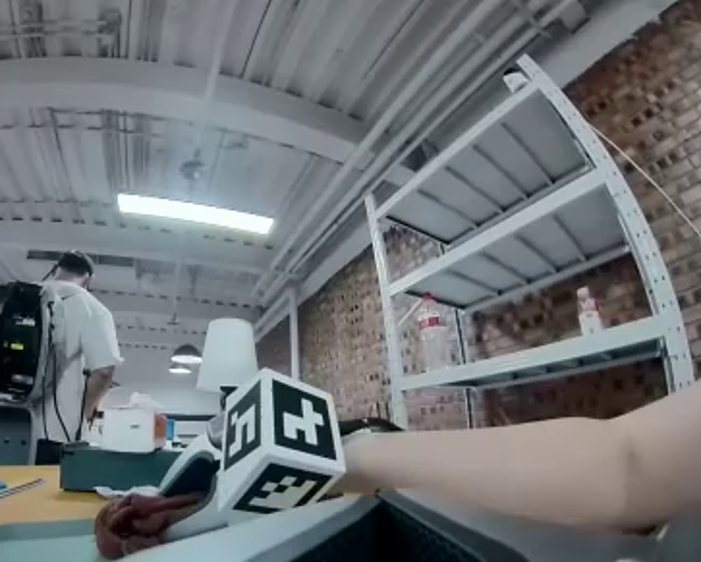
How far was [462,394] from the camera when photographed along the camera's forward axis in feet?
5.31

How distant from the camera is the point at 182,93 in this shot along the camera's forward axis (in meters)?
1.46

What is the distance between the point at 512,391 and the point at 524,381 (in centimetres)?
9.6

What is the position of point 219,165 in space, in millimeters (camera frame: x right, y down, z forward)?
(-1100, -1084, 2433)

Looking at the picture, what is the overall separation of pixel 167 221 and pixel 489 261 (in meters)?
3.01

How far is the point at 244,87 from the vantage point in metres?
1.75

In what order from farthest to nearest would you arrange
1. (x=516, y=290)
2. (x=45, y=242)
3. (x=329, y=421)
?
1. (x=45, y=242)
2. (x=516, y=290)
3. (x=329, y=421)

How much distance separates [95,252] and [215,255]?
136.8 centimetres

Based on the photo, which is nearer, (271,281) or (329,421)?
(329,421)

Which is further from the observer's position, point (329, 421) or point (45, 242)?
point (45, 242)

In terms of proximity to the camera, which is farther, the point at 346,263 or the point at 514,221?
the point at 346,263

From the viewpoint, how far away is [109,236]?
8.392 feet

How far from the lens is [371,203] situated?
1591 mm

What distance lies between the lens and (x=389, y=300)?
4.387ft

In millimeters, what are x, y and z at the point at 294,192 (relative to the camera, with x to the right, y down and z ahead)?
(-525, -897, 2917)

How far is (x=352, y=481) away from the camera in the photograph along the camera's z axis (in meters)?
0.20

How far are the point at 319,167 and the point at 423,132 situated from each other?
0.96 metres

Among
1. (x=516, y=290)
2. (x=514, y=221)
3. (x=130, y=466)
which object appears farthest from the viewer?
(x=516, y=290)

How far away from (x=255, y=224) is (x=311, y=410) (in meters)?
2.21

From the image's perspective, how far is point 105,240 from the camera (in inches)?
99.36

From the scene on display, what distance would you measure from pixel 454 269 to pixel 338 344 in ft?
6.16

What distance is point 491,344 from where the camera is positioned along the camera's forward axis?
1559 mm

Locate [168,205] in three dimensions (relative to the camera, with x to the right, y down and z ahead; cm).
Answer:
(-123.3, -59.7, 183.0)
